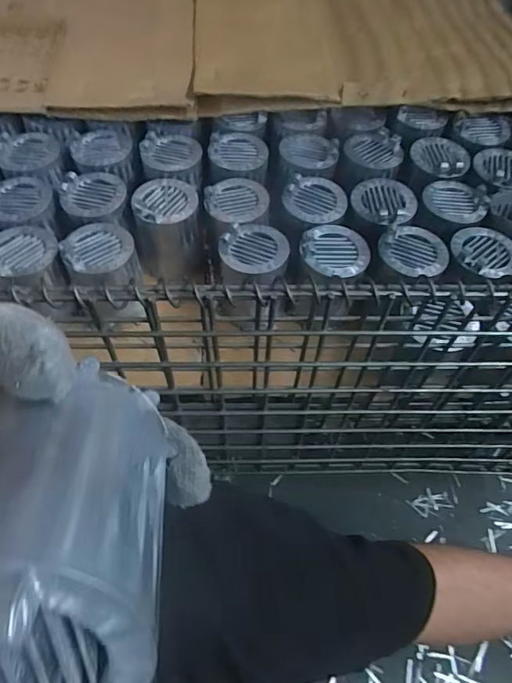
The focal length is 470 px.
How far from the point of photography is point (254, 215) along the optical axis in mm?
610

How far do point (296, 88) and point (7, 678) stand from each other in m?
0.718

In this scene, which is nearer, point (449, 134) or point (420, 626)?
point (420, 626)

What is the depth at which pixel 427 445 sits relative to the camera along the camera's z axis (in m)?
0.613

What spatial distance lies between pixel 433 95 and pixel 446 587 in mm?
643

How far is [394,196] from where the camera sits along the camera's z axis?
0.618 m

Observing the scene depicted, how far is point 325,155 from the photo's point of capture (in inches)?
25.96

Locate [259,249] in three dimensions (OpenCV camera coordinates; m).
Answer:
(0.004, -0.113, 0.581)

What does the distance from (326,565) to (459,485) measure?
438 millimetres

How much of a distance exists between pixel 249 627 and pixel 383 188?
52.9 centimetres

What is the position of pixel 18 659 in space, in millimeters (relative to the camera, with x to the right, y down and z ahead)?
(-72, 97, 144)

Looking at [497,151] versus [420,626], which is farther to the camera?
[497,151]

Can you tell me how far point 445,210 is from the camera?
1.996 feet

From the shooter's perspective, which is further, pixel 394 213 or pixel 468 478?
pixel 468 478

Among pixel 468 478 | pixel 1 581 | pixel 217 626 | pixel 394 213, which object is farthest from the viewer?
pixel 468 478

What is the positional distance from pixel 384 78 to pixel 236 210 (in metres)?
0.303

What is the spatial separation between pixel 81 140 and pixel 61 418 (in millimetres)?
623

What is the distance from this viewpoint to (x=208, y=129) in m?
0.694

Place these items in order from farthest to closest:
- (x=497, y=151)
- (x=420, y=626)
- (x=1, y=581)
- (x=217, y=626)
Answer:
(x=497, y=151)
(x=420, y=626)
(x=217, y=626)
(x=1, y=581)

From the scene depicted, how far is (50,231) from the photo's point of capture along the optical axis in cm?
59.0

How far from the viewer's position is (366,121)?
2.264 feet

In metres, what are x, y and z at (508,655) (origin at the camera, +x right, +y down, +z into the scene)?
(0.344, 0.428, 0.645)

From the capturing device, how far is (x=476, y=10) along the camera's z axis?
0.725 metres
